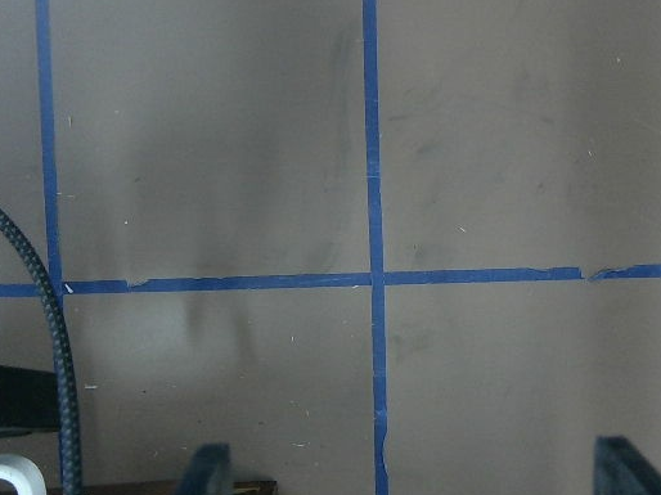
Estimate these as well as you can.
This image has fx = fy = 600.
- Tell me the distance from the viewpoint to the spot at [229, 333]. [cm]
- I'd estimate 45.9 cm.
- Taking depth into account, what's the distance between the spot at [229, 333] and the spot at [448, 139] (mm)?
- Around 220 mm.
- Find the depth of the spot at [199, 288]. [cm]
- I'd say 45.8 cm.
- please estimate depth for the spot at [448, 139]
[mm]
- 437 mm or so.
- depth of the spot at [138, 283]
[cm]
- About 46.1 cm.
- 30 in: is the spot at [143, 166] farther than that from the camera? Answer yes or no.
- no
